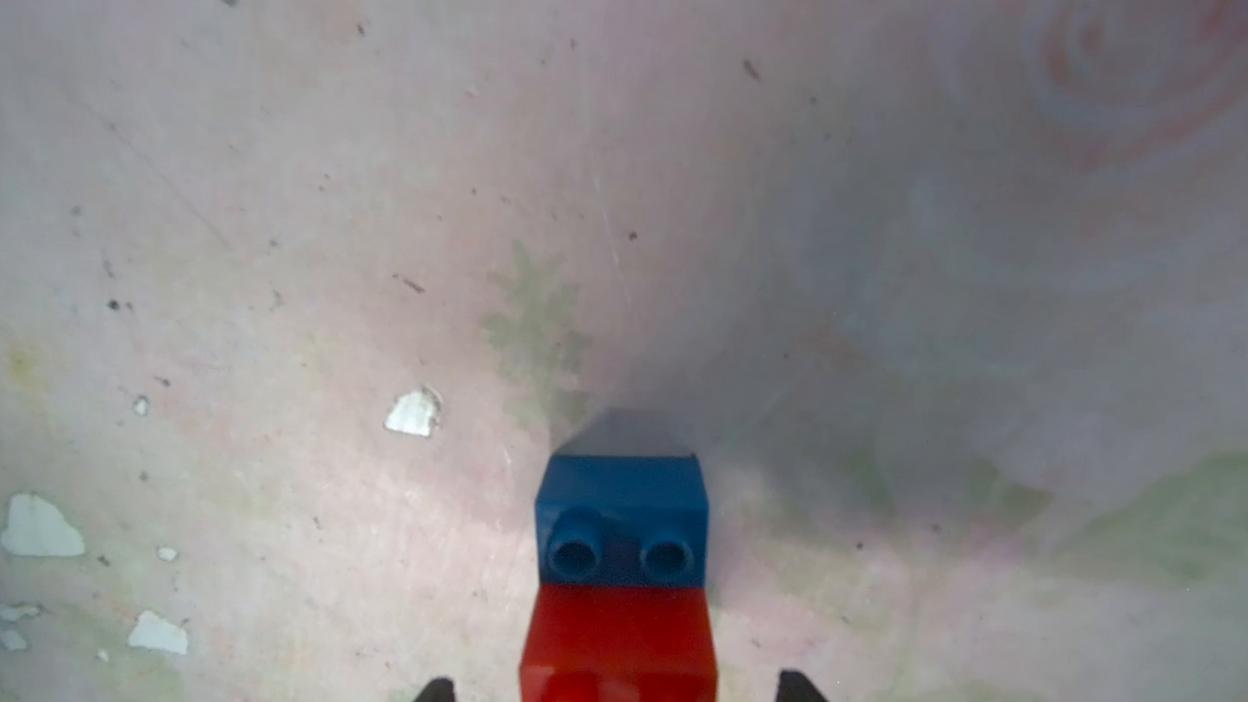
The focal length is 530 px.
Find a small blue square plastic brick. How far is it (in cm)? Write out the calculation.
Pixel: (620, 511)
Endpoints: (535, 520), (708, 521)
Span in pixels = √((708 − 535)² + (521 − 520)²) = 173 px
Actual span ≈ 3.1 cm
Depth = focal length × actual span / span in pixels = 530 × 3.1 / 173 = 9.5 cm
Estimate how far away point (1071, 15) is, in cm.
8.6
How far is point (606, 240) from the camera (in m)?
0.101
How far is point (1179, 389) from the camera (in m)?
0.103
